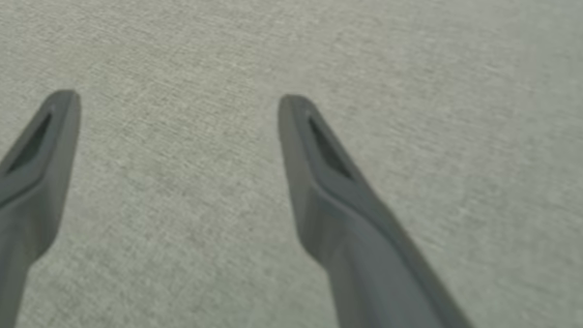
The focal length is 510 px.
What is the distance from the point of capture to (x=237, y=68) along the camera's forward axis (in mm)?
211

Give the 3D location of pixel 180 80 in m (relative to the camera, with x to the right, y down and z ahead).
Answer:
(-0.045, -0.034, 0.205)

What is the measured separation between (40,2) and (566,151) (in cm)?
24.0

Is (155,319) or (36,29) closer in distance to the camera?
(155,319)

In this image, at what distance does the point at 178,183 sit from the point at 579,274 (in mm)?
118

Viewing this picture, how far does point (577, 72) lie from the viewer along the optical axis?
22.5 centimetres

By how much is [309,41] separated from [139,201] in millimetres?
108

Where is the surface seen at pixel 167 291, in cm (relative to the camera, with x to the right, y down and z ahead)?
(-3.5, 3.6, 14.8)

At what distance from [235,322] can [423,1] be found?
186 mm

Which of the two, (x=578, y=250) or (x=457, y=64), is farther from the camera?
(x=457, y=64)

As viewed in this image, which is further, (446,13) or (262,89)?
(446,13)

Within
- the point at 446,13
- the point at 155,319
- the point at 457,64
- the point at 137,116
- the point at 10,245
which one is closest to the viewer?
the point at 10,245

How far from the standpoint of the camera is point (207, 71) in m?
0.209

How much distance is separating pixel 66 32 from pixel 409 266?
0.204m

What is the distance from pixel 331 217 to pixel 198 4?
0.187m

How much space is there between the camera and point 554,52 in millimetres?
234

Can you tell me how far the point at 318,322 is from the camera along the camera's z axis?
0.147m

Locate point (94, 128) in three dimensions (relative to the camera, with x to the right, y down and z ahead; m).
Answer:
(-0.074, -0.012, 0.184)

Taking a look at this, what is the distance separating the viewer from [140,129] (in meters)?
0.185

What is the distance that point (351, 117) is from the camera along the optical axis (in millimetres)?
197

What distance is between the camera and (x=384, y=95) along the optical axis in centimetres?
20.6

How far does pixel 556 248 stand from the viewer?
16.8 centimetres

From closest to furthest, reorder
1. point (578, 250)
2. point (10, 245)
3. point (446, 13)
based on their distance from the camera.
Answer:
point (10, 245), point (578, 250), point (446, 13)
